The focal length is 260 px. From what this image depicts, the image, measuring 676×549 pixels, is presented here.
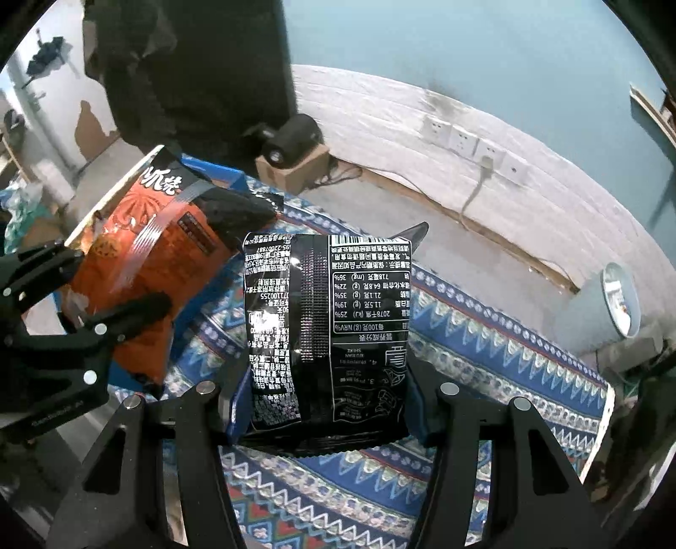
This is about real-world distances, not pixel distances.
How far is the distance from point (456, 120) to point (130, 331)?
79.4cm

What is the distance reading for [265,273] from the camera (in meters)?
0.093

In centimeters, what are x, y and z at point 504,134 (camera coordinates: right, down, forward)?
(46.9, -36.9, 50.0)

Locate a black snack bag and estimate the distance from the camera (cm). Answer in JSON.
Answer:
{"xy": [325, 330], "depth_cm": 8.5}

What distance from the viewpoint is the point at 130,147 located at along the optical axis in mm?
1420

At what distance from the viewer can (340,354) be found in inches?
3.32

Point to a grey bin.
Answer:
[604,308]

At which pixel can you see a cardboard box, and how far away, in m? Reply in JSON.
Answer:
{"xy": [303, 176], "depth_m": 0.890}

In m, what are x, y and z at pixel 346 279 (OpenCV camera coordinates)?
(0.006, 0.002, 0.087)

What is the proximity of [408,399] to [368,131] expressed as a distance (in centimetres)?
88.4

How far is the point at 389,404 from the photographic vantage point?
0.282 feet

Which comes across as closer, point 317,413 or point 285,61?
point 317,413

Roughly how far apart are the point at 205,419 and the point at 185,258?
91 mm

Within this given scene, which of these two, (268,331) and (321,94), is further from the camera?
(321,94)

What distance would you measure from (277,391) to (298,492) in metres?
0.232

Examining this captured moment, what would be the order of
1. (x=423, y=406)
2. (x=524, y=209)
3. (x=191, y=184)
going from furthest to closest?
1. (x=524, y=209)
2. (x=191, y=184)
3. (x=423, y=406)

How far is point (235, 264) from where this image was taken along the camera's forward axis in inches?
13.88

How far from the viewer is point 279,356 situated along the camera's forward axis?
0.087 m

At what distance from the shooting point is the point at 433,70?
19.25 inches

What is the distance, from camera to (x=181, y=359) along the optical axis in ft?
0.910

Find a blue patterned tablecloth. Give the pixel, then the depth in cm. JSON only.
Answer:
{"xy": [486, 359], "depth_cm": 26.6}
